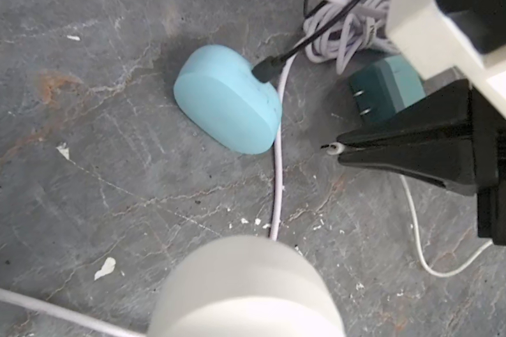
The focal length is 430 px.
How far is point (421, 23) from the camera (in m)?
0.158
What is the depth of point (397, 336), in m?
0.292
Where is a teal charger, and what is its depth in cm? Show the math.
Position in the image: (232, 104)
Edges: (188, 59), (272, 143)
Apparent size = √((272 − 188)² + (143 − 59)²) = 119 px
Real size ≈ 5.8 cm
Distance from the camera = focal length × real size / apparent size = 430 × 5.8 / 119 = 21.0 cm
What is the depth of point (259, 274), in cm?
7.9
